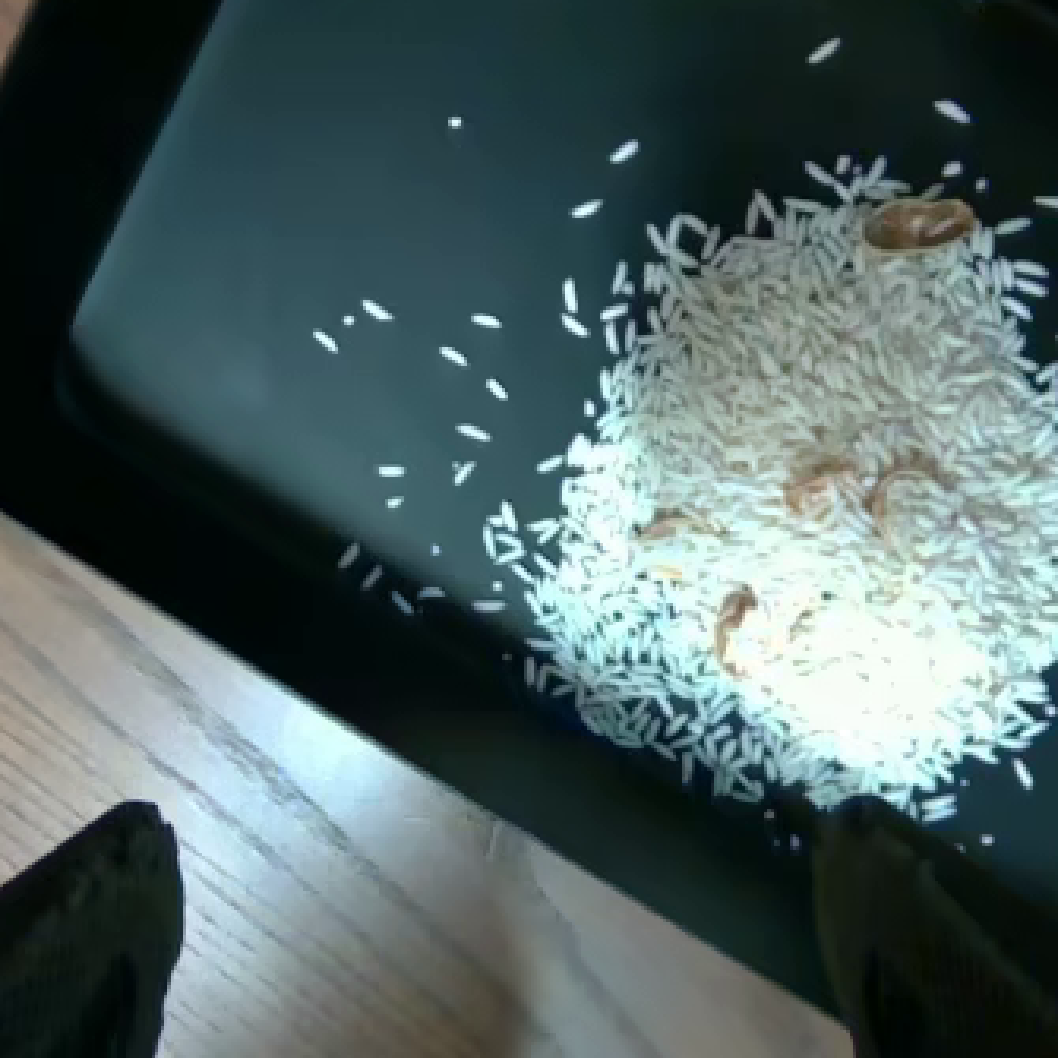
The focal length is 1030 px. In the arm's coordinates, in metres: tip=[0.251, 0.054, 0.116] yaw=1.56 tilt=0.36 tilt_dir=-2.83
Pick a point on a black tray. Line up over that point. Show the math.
Black tray: pixel (124, 396)
Spot straight below the gripper: (554, 582)
Offset right in the picture ≈ -0.095 m
Offset up in the picture ≈ 0.038 m
Picture right, in the arm's axes = (cos(yaw), sin(yaw)) = (cos(1.56), sin(1.56)) = (0.011, 1.000)
Picture up, in the arm's axes = (-sin(yaw), cos(yaw)) = (-1.000, 0.011)
Move = offset right × picture right + offset up × picture up = -0.095 × (0.011, 1.000) + 0.038 × (-1.000, 0.011) = (-0.039, -0.095) m
Target = tip + move = (0.251, 0.054) + (-0.039, -0.095) = (0.212, -0.041) m
Distance to move = √((-0.039)² + (-0.095)²) = 0.103 m
Lined up before moving (within 0.02 m)? 0.103 ≥ 0.02, so no
